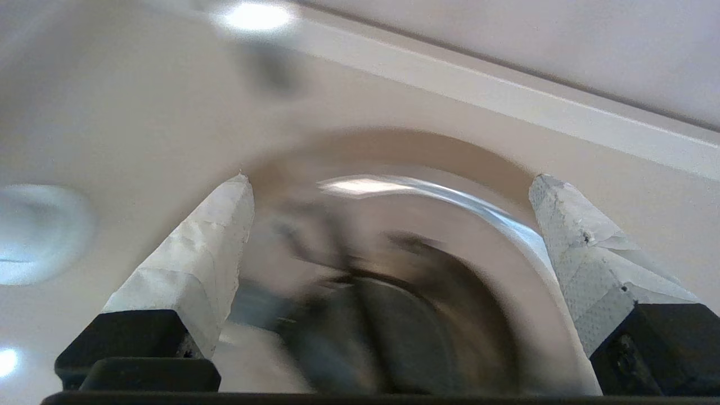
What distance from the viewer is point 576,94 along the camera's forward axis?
0.876 feet

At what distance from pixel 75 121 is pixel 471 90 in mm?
272

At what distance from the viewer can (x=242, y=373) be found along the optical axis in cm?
18.3

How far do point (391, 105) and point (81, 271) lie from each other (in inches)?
8.60

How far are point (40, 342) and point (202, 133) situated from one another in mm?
141

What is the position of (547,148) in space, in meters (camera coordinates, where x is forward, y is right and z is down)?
(0.269, 0.138, -0.044)

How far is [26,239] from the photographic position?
0.185 metres

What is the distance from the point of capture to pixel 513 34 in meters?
0.256

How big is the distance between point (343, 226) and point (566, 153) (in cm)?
17.7

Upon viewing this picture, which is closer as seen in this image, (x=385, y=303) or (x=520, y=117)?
(x=385, y=303)

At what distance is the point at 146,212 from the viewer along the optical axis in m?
0.212

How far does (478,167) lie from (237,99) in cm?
17.5

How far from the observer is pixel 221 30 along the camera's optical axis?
0.929ft

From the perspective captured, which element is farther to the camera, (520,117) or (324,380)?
(520,117)

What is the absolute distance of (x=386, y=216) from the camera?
0.748 ft

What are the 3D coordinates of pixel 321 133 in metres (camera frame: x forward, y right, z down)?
(0.252, -0.027, -0.051)

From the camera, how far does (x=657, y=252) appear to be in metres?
0.240

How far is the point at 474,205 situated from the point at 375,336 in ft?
0.341

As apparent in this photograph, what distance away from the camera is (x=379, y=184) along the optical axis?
235mm

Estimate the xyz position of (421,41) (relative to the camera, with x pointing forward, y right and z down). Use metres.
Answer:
(0.277, 0.047, -0.127)
